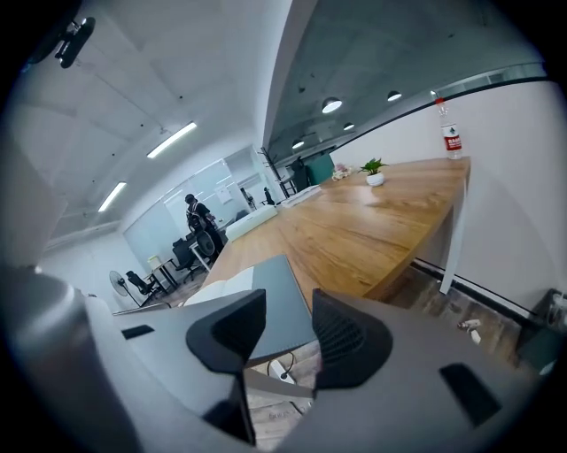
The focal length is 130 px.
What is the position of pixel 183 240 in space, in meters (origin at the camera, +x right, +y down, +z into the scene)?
(-2.912, 0.457, 3.231)

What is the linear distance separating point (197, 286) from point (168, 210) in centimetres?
237.1

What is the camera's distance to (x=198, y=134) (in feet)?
9.195

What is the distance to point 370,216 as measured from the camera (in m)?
0.272

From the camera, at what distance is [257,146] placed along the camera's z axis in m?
3.372

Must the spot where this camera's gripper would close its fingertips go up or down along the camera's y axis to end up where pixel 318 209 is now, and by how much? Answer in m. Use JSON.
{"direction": "up", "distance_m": 0.109}

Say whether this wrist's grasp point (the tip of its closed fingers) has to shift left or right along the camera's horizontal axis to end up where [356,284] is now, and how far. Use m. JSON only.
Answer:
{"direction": "right", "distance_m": 0.094}

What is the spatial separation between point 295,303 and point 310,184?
5.796 feet

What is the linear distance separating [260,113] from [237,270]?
9.614 feet

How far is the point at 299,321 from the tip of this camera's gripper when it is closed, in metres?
0.070

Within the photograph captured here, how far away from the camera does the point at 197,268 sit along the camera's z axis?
10.306 feet

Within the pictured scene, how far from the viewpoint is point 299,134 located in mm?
4958

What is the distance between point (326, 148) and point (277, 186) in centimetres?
365.2

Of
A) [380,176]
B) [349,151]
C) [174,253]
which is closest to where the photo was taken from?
[380,176]

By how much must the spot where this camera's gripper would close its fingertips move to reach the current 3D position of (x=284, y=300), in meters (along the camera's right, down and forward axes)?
(0.004, 0.055, 0.068)

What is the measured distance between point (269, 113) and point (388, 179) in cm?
243.1

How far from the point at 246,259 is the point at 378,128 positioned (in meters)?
0.869

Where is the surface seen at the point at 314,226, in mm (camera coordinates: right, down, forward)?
(78, 8, 367)

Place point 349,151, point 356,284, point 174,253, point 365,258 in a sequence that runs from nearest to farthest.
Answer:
point 356,284
point 365,258
point 349,151
point 174,253

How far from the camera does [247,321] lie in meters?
0.075

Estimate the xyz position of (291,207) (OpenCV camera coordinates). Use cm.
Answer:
(2.3, -9.5, 75.8)

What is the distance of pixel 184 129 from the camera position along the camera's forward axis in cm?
188.4

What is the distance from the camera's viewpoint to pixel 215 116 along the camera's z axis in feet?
8.956

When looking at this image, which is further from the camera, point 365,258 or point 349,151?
point 349,151

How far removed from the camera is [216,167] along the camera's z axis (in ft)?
10.748

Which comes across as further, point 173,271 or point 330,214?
point 173,271

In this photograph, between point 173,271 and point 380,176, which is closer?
point 380,176
